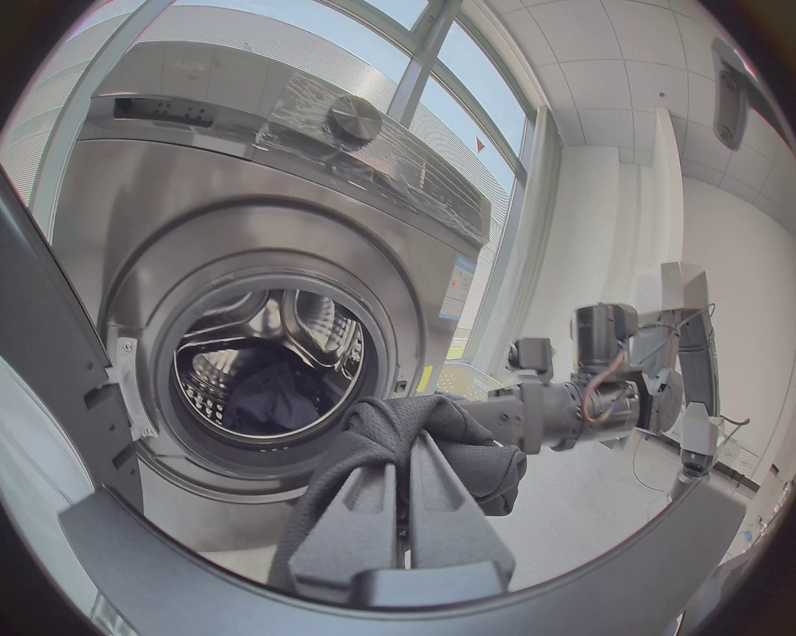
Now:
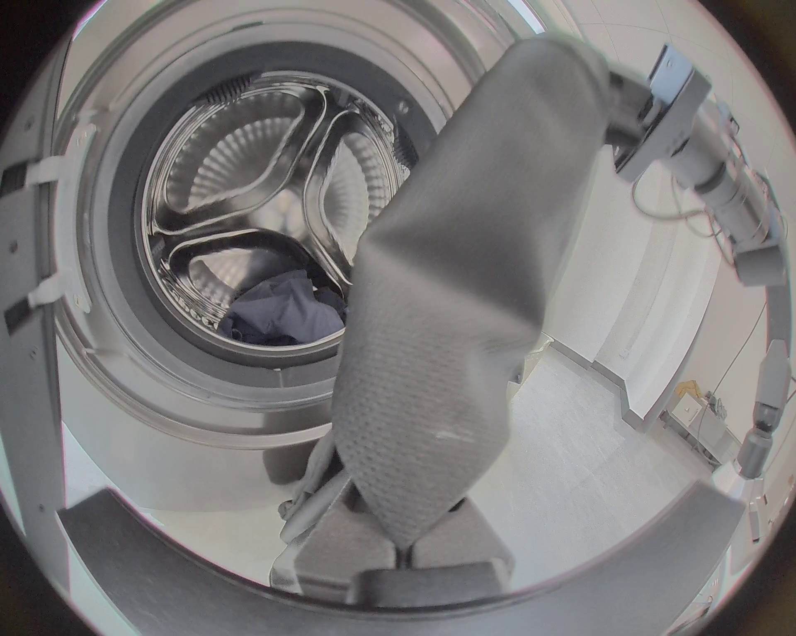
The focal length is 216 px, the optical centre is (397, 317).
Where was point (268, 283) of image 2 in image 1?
[260, 378]
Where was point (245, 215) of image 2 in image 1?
[235, 326]
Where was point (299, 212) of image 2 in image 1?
[278, 316]
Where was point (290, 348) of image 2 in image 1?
[282, 434]
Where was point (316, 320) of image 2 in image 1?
[298, 412]
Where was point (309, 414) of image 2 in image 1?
[299, 478]
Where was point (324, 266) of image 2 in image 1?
[300, 354]
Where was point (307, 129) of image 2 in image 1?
hidden
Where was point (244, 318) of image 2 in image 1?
[246, 410]
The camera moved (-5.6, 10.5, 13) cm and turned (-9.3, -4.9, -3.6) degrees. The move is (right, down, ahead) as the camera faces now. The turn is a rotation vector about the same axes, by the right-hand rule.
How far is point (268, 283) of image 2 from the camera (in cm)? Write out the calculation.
Same point in image 1: (260, 378)
Lens distortion: too large to triangulate
Estimated depth: about 33.3 cm
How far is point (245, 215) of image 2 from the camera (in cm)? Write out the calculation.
Same point in image 1: (235, 326)
Lens distortion: too large to triangulate
Estimated depth: about 31.0 cm
